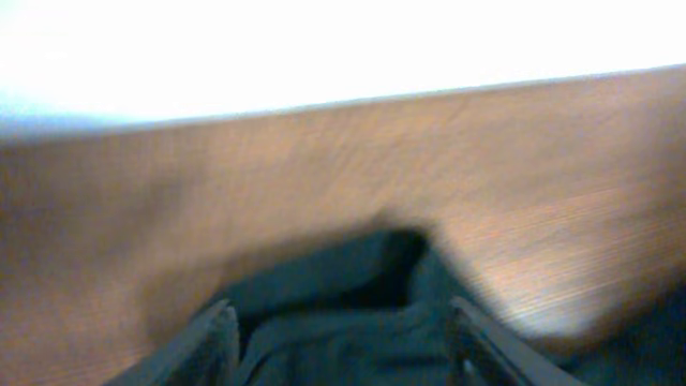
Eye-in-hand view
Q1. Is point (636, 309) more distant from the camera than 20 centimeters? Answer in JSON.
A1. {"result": true}

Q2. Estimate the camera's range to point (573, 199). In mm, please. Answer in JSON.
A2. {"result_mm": 248}

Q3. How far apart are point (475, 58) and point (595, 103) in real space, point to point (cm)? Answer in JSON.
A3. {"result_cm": 13.4}

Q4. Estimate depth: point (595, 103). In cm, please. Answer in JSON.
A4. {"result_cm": 27.8}

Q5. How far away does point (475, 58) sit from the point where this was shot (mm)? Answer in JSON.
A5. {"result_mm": 220}

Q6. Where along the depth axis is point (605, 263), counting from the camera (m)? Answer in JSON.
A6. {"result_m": 0.240}

